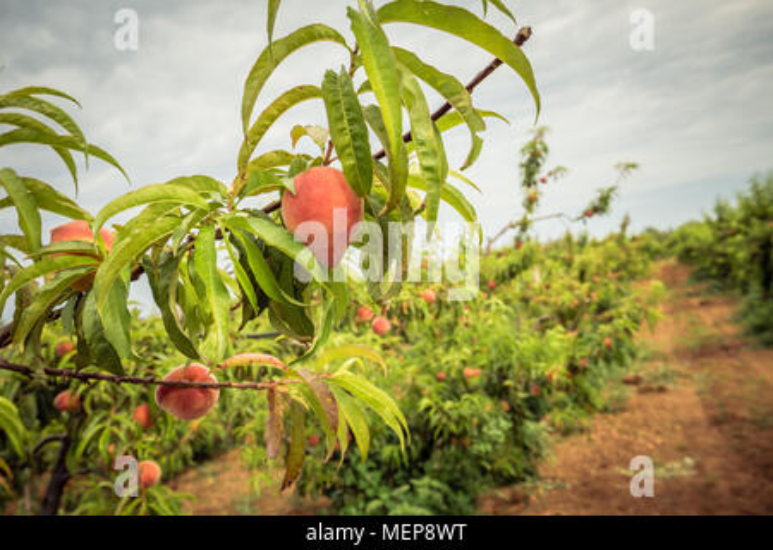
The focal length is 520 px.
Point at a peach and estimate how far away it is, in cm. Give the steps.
Pixel: (322, 210)
Endpoints: (313, 167), (334, 267)
Apparent size = √((334 - 313)² + (267 - 167)²) = 102 px
Physical size ≈ 7.9 cm
Distance = focal length · physical size / apparent size = 520 · 7.9 / 102 = 40.3 cm
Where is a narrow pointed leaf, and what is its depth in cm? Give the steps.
Pixel: (277, 59)
Endpoints: (243, 97), (323, 24)
Apparent size = √((323 - 243)² + (97 - 24)²) = 108 px
Physical size ≈ 8.0 cm
Distance = focal length · physical size / apparent size = 520 · 8.0 / 108 = 38.5 cm
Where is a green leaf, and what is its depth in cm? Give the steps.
Pixel: (426, 146)
Endpoints: (409, 74), (430, 229)
Apparent size = √((430 - 409)² + (229 - 74)²) = 156 px
Physical size ≈ 10.8 cm
Distance = focal length · physical size / apparent size = 520 · 10.8 / 156 = 36.0 cm
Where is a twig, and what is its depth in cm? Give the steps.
Pixel: (469, 85)
Endpoints: (377, 158), (529, 31)
Apparent size = √((529 - 377)² + (158 - 31)²) = 198 px
Physical size ≈ 15.0 cm
Distance = focal length · physical size / apparent size = 520 · 15.0 / 198 = 39.4 cm
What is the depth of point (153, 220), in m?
0.40
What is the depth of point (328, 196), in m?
0.40
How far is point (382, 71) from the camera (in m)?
0.34
